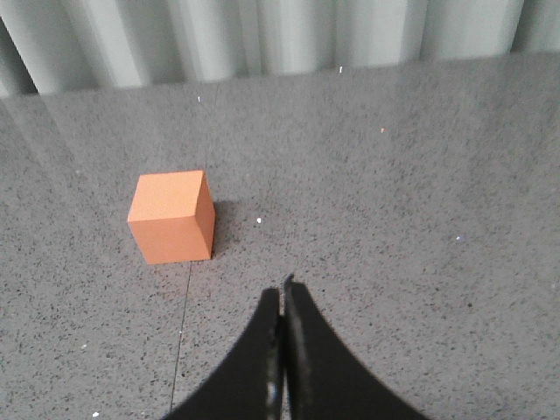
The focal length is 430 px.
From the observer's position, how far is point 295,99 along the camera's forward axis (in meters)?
0.600

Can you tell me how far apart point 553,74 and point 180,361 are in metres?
0.602

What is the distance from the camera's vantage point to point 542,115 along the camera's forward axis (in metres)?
0.531

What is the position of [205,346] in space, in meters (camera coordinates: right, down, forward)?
(-0.058, 0.117, 0.346)

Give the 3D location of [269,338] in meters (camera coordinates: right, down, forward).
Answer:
(-0.002, 0.027, 0.086)

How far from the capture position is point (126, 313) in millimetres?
373

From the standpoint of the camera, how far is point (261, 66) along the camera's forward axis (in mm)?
673

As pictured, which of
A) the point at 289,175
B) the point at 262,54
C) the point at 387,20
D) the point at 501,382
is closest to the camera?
the point at 501,382

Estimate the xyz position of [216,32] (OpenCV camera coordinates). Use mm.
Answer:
(-86, -238, 617)

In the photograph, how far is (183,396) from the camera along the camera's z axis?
0.319m

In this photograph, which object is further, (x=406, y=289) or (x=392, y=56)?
(x=392, y=56)

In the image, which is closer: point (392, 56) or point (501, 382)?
point (501, 382)

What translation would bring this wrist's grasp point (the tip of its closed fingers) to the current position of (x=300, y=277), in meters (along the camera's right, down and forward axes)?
(0.018, 0.038, 0.269)

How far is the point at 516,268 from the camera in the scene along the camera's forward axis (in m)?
0.377

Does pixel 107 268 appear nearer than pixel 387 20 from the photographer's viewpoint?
Yes

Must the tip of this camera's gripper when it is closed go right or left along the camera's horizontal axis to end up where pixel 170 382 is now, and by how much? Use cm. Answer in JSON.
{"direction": "left", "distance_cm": 8.4}

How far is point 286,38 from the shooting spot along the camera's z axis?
63.0 cm

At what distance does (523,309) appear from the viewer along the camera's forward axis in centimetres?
34.9

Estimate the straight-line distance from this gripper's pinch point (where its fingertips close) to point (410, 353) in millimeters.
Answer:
250

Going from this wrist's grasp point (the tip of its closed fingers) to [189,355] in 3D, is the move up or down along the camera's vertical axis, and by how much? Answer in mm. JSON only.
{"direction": "down", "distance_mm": 91}

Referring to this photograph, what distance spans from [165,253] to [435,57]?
20.05 inches

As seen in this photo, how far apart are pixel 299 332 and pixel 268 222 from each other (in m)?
0.350

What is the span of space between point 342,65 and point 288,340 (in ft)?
2.132

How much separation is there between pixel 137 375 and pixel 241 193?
20.9 centimetres

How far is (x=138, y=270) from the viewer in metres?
0.406

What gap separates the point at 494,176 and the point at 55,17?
60.6 cm

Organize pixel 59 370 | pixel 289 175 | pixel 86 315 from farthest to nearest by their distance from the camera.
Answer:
pixel 289 175
pixel 86 315
pixel 59 370
